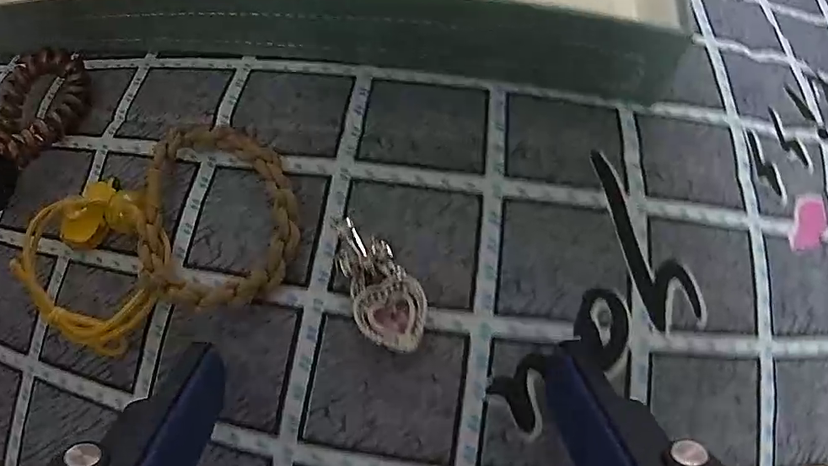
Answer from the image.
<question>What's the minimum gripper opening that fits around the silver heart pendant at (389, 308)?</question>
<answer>To grasp the silver heart pendant at (389, 308), the gripper must open about 1.8 centimeters.</answer>
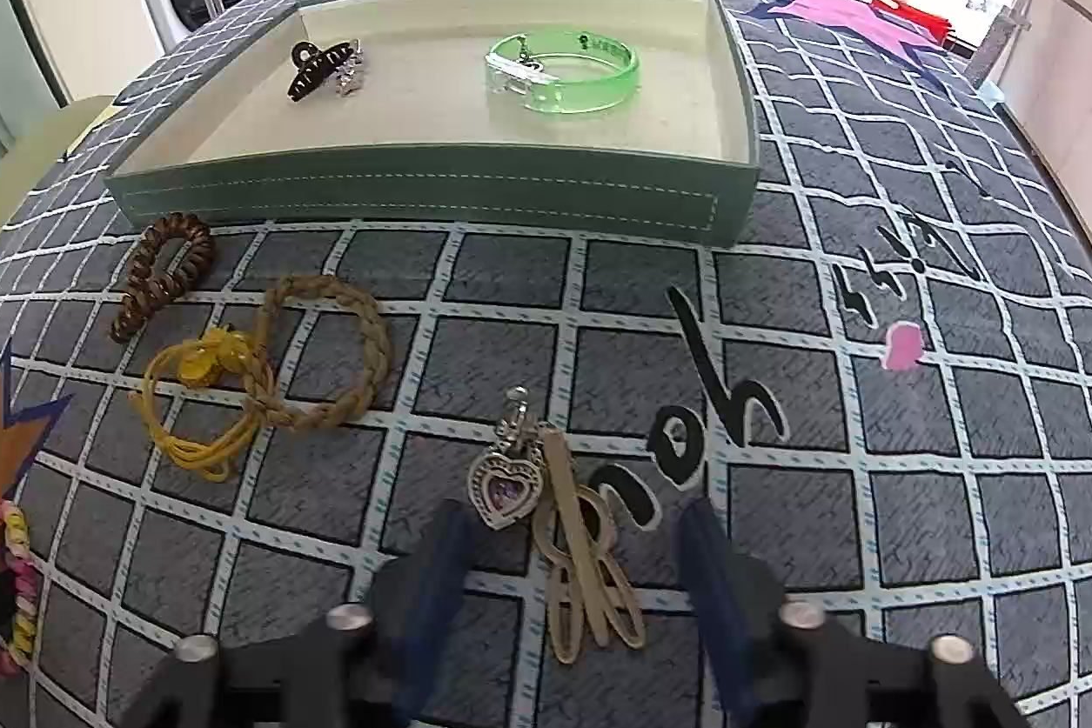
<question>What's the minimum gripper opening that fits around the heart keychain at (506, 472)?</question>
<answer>To grasp the heart keychain at (506, 472), the gripper must open about 1.6 centimeters.</answer>
